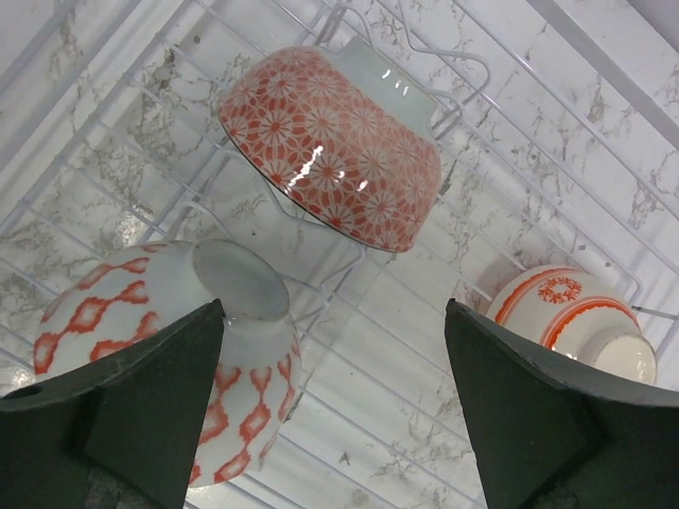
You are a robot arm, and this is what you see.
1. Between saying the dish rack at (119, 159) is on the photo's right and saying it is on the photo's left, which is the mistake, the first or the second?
the first
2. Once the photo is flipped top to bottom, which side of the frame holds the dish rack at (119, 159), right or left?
left
